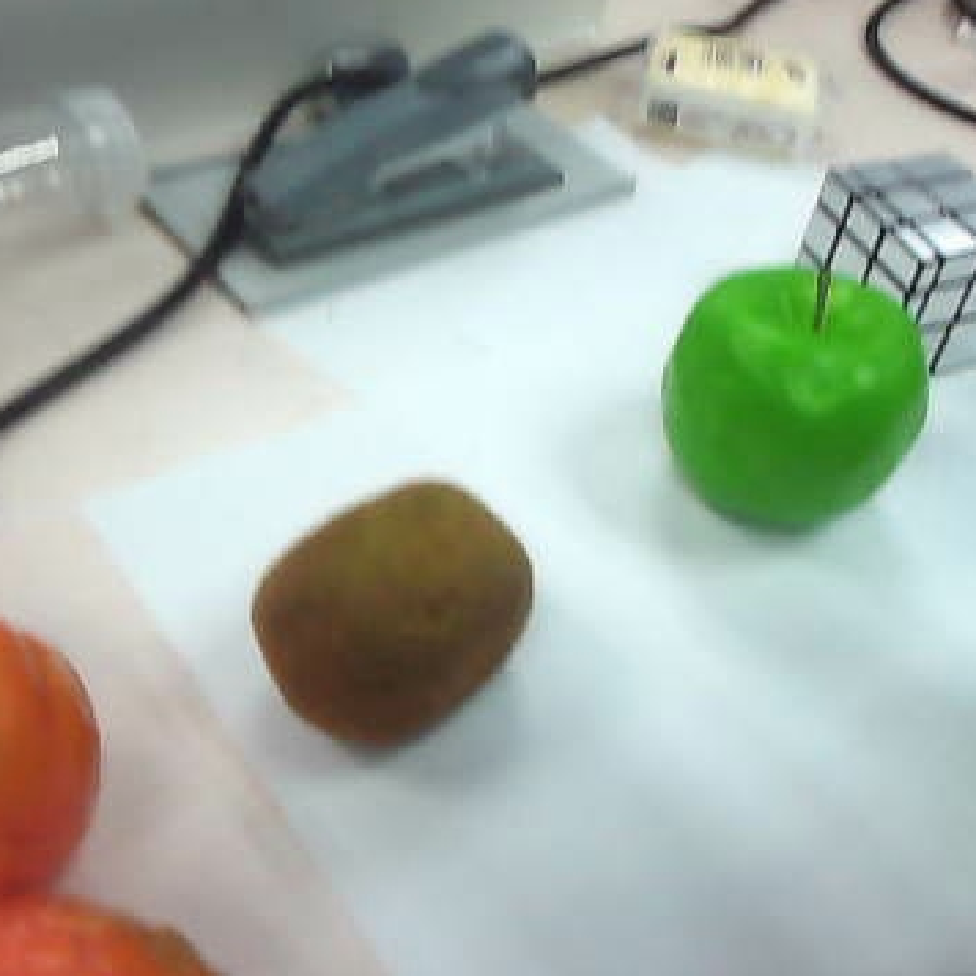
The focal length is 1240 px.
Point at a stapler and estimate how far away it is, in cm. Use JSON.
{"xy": [401, 130], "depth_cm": 44.8}
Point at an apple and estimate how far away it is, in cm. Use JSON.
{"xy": [793, 396], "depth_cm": 34.4}
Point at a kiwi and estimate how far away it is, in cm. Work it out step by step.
Pixel: (390, 610)
Opposite edges: (288, 705), (497, 519)
Size in pixels = sqrt((497 - 288)^2 + (705 - 519)^2) = 280 px
Real size ≈ 6.8 cm
Depth = focal length * real size / size in pixels = 1240 * 6.8 / 280 = 30.1 cm
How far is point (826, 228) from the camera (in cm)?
44.9
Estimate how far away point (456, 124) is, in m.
0.462
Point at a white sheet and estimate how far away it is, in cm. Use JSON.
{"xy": [771, 747], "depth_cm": 33.5}
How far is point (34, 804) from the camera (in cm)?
23.5
